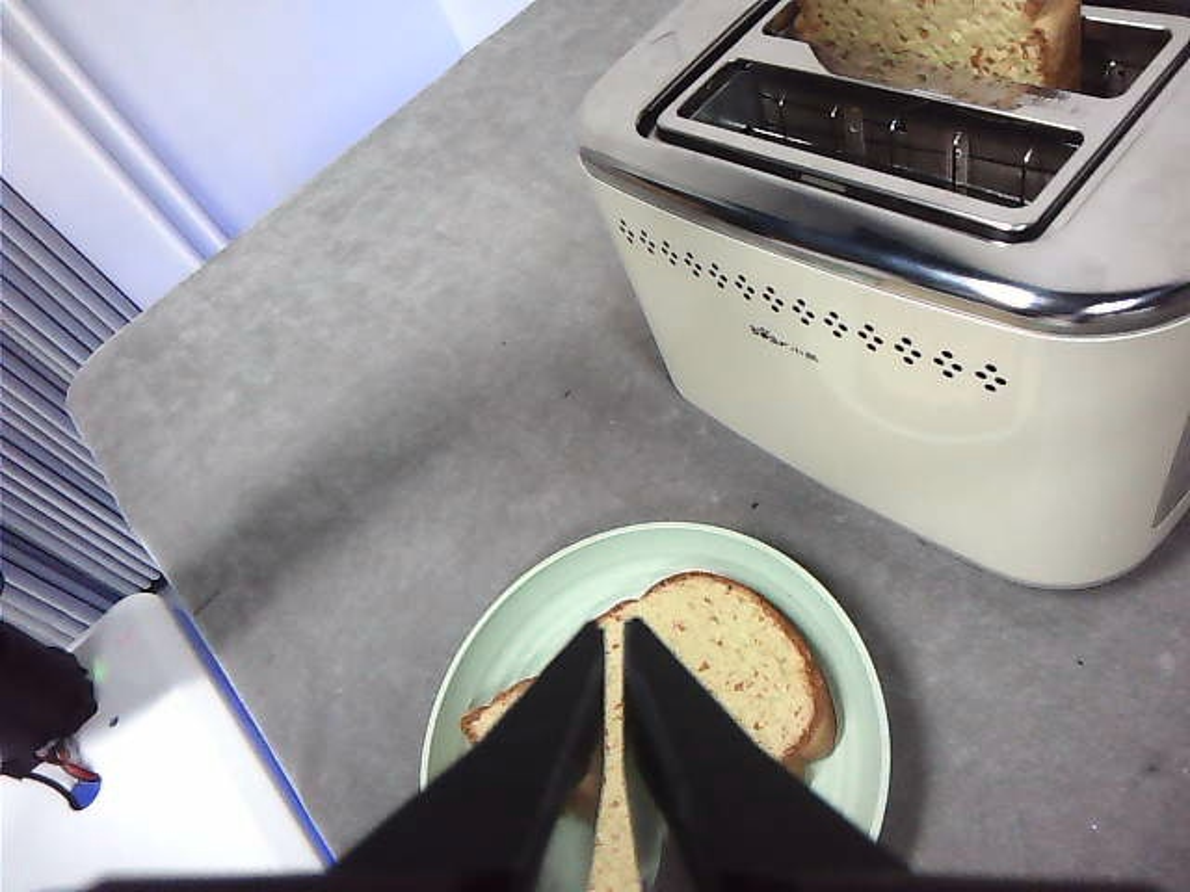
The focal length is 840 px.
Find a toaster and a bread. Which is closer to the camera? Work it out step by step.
Toaster: at (919, 287), depth ≈ 24.7 cm
Bread: at (1023, 41), depth ≈ 27.4 cm
Compare the depths: 24.7 < 27.4
Closer: toaster
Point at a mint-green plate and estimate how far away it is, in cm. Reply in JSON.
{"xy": [608, 567], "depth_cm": 41.2}
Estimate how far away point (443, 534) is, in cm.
48.4
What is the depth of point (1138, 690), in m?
0.32
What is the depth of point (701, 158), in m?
0.31
